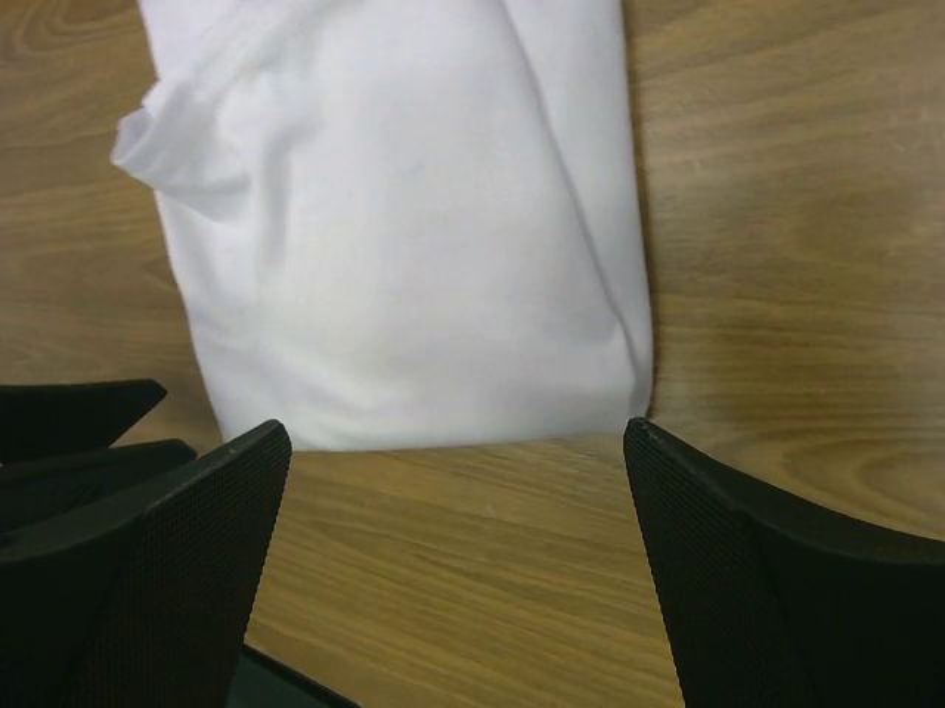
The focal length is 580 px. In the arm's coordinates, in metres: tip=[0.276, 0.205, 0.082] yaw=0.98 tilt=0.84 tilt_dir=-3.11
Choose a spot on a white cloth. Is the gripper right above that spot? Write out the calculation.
White cloth: at (392, 180)
Where the gripper would land: (556, 379)
Offset right in the image ≈ -0.059 m
Offset up in the image ≈ 0.068 m
Image right, in the arm's axes = (cos(yaw), sin(yaw)) = (cos(0.98), sin(0.98)) = (0.557, 0.830)
Image up, in the arm's axes = (-sin(yaw), cos(yaw)) = (-0.830, 0.557)
Move = offset right × image right + offset up × image up = -0.059 × (0.557, 0.830) + 0.068 × (-0.830, 0.557) = (-0.089, -0.011) m
Target = tip + move = (0.276, 0.205) + (-0.089, -0.011) = (0.187, 0.194) m
Length of the move = √((-0.089)² + (-0.011)²) = 0.090 m
Lined up (within 0.02 m)? 0.090 ≥ 0.02, so no
